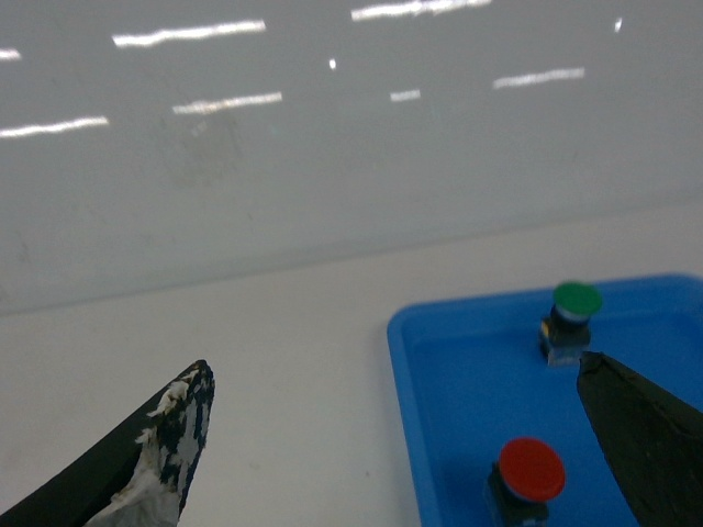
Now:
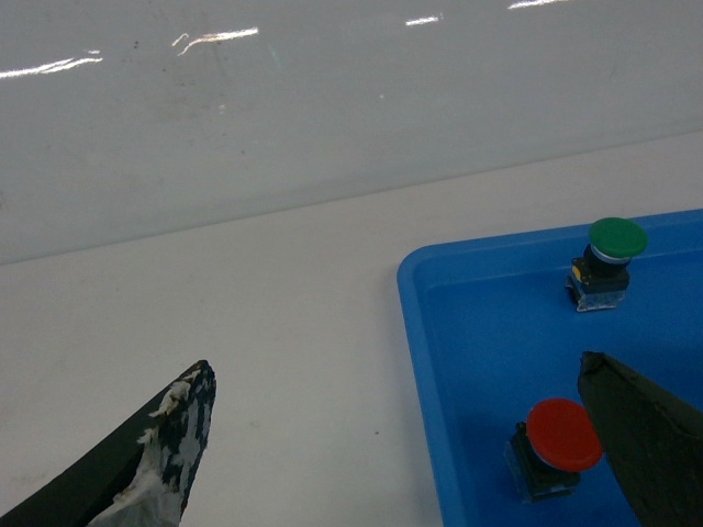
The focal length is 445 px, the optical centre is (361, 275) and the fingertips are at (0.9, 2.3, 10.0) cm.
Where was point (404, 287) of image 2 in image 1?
[393, 340]
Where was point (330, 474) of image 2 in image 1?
[323, 512]
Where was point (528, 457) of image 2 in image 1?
[503, 493]
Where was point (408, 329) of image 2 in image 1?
[396, 379]
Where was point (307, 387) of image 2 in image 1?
[303, 431]
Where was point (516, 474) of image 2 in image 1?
[494, 512]
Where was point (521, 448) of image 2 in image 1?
[496, 486]
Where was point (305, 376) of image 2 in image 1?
[302, 421]
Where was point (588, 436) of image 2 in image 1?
[552, 470]
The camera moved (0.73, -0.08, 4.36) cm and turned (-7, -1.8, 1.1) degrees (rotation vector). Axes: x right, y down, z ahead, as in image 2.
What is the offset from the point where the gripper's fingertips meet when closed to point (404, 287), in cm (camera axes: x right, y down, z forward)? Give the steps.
Same point in image 1: (393, 340)
Lens distortion: small
Corrected for the turn = (393, 340) rotated by (7, 1.8, -1.1) degrees = (407, 285)
Parallax in x = 407 - 404 = 3 px, too small to triangulate
Estimated depth ~ 35.7 cm
Right of the camera = (x - centre x) * depth / focal length = (404 - 361) * 35.7 / 445 = 3.4 cm
Down from the camera = (y - centre y) * depth / focal length = (287 - 275) * 35.7 / 445 = 1.0 cm
Offset = (right, down, depth) - fingertips = (3.4, 1.0, 35.7) - (0.9, 2.3, 10.0) = (2.5, -1.3, 25.7) cm
Would the fingertips close on that exact spot? no
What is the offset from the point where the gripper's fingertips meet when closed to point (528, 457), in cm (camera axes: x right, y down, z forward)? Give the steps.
Same point in image 1: (503, 493)
Lens distortion: small
Corrected for the turn = (503, 493) rotated by (7, 1.8, -1.1) degrees = (515, 428)
Parallax in y = 428 - 457 = -29 px
Pixels from centre = 428 - 275 = 153 px
Depth = (focal length * move down - pixels from centre * move ahead) / parallax = (445 * (-0.08) - 153 * 4.36) / (-29) = (-35.6 - 667.08) / (-29) = -702.68 / (-29) = 24.2 cm
Right of the camera ~ 9.2 cm
Down from the camera ~ 10.0 cm
Offset = (right, down, depth) - fingertips = (9.2, 10.0, 24.2) - (0.9, 2.3, 10.0) = (8.3, 7.7, 14.2) cm
Would the fingertips close on that exact spot? no
